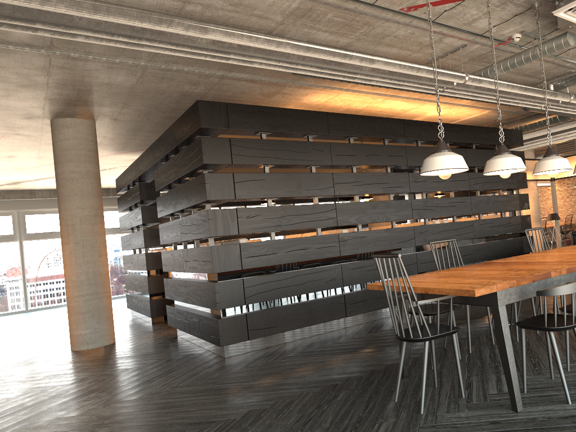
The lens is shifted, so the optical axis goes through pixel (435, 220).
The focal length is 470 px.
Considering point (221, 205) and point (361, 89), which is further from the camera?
point (221, 205)

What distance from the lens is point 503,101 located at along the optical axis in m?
6.24

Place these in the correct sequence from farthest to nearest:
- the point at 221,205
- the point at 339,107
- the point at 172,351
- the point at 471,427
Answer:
the point at 221,205 > the point at 339,107 > the point at 172,351 > the point at 471,427

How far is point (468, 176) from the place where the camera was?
752 cm

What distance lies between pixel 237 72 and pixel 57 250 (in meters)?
11.1

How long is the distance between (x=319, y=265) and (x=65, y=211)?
11.8ft

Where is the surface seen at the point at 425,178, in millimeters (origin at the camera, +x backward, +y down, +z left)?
(-6911, -622, 163)

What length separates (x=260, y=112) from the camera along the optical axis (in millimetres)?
5348

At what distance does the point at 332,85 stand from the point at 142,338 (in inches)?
175

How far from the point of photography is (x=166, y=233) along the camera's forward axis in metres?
6.41

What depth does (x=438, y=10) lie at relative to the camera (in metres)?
4.20

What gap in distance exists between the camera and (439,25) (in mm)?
4485

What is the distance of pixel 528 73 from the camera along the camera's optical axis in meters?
6.33

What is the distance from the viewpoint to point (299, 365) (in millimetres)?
4397

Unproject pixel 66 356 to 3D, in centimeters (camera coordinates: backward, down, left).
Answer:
(-590, 171, 466)

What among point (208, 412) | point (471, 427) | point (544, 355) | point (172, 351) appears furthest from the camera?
point (172, 351)

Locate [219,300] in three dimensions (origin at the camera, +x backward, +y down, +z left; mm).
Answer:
(-4921, 835, 2283)

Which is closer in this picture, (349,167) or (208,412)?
(208,412)

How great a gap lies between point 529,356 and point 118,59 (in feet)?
15.7

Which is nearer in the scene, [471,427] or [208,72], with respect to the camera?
[471,427]

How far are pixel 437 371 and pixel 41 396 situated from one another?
3625 mm

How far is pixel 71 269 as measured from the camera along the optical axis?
20.4ft

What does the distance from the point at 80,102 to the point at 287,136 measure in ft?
8.24
